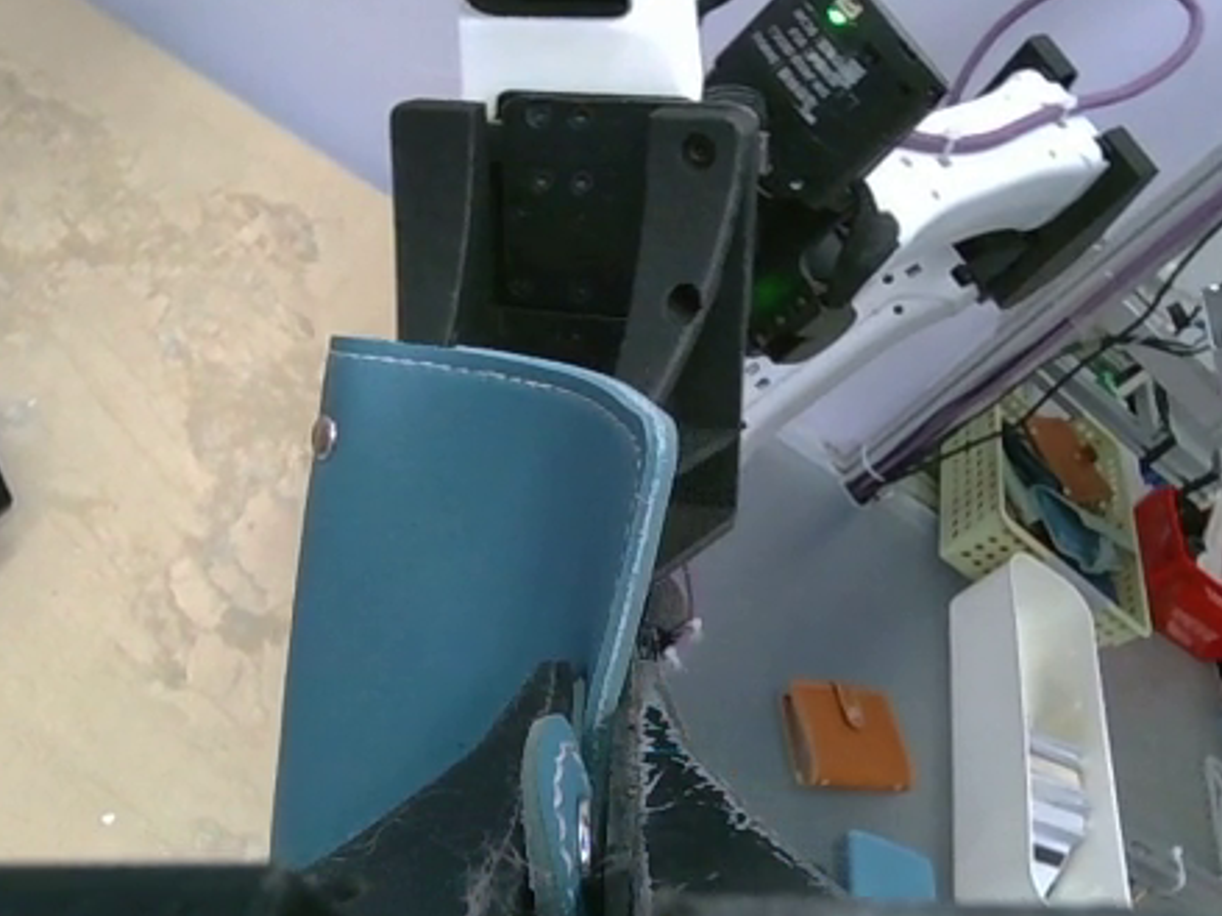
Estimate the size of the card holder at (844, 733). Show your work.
Real span: about 7.9 cm
Edge pixels: (847, 686), (847, 789)
Apparent span = 789 - 686 = 103 px
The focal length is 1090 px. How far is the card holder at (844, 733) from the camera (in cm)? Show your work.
Distance = focal length * real span / apparent span = 1090 * 7.9 / 103 = 83.6 cm
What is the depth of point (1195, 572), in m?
2.854
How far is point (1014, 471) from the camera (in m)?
1.076
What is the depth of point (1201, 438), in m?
1.441
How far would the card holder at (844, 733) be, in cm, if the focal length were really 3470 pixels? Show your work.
Distance = focal length * real span / apparent span = 3470 * 7.9 / 103 = 266.1 cm
